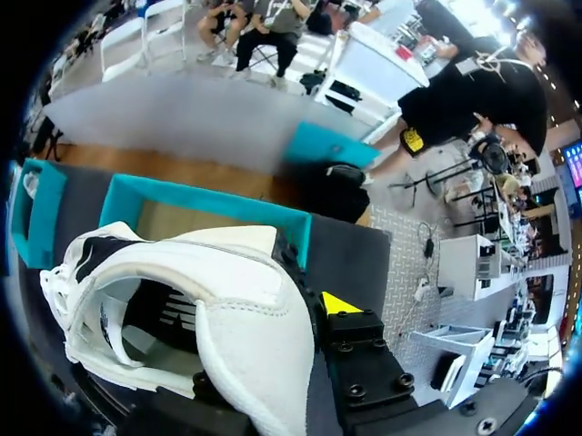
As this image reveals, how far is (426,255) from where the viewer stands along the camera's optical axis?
1.666 m

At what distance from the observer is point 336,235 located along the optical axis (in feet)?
1.573

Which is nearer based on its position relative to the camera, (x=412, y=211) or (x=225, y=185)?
(x=225, y=185)

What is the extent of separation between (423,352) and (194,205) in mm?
2476

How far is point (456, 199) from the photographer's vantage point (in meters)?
2.036

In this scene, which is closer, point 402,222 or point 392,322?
point 392,322

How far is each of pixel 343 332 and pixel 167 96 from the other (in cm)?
84.5

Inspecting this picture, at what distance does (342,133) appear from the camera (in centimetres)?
74.5

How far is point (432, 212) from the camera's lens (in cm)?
182.6

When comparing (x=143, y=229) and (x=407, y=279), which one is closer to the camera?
(x=143, y=229)

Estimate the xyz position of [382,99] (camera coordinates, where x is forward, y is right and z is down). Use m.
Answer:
(0.749, 0.389, -0.617)

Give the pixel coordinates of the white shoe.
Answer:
(210,308)

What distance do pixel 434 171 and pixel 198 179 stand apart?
2565 mm

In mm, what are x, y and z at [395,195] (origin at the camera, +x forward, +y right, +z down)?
(1638, 851, -258)

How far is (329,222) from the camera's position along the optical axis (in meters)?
0.479

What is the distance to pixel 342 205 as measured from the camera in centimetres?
100.8

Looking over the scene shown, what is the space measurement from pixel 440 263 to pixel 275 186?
1.920 m

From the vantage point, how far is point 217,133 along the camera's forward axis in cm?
76.5
